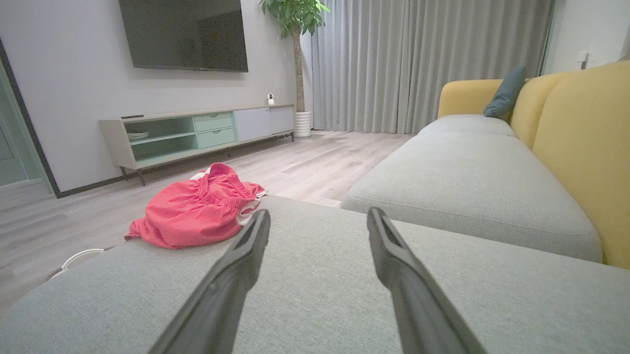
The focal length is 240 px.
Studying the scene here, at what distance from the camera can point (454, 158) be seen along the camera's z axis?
31.66 inches

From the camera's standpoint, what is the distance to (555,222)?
1.535 feet

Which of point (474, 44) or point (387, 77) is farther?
point (387, 77)

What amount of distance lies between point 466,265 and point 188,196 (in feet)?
1.49

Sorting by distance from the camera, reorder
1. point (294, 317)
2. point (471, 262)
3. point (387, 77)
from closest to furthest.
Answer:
point (294, 317)
point (471, 262)
point (387, 77)

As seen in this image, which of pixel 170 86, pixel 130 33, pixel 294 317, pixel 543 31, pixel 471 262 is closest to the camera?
pixel 294 317

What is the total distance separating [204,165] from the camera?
236.6 centimetres

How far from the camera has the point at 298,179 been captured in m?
1.86

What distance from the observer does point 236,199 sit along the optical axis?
399 mm

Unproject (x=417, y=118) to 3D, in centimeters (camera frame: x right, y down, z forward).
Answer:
(147.8, -113.0, 349.0)

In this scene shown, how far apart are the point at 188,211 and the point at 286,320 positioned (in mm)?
262

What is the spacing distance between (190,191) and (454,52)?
12.184 feet

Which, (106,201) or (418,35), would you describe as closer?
(106,201)

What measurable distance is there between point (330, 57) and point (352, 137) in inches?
55.95

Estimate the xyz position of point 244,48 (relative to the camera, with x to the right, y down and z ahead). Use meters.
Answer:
(-0.793, -1.654, 2.678)

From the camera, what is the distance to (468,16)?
9.217ft

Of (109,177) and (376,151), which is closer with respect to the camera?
(109,177)

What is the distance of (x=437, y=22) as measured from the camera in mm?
2987

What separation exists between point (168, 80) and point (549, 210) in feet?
8.77

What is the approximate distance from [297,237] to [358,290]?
0.14 m

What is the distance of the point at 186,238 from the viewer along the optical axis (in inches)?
14.43

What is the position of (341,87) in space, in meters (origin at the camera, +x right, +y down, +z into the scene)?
(0.424, -1.751, 3.877)

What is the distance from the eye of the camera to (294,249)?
0.35 metres
